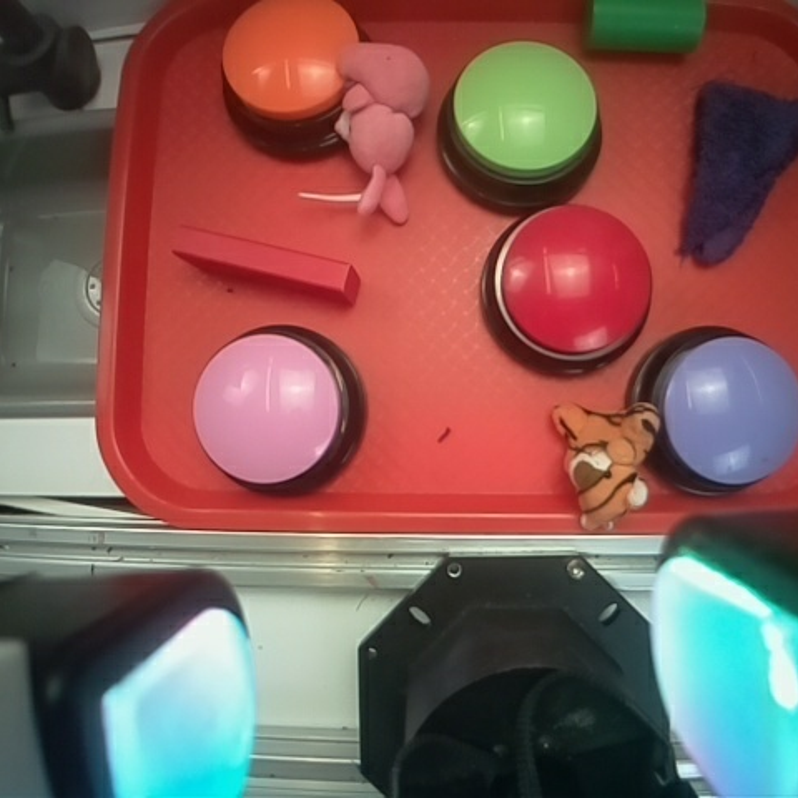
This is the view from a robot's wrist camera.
[request] To drag the red button at pixel column 569, row 283 across to the blue button at pixel column 725, row 408, does it go up or down in the image?
[reply] down
[request] The tray at pixel column 456, row 474 is where the blue button at pixel column 725, row 408 has to end up. Which way does it move, left or right?
[reply] left
[request] If the robot picked up the tiger toy at pixel column 605, row 461 and carried it over to the red button at pixel column 569, row 283, would it move up or down in the image?
[reply] up
[request] For the red button at pixel column 569, row 283, the stationary target, which direction must the blue button at pixel column 725, row 408 be moved horizontally in the image?
[reply] left
[request] To sit in the horizontal centre of the image, should the tiger toy at pixel column 605, row 461 move right or left?
[reply] left
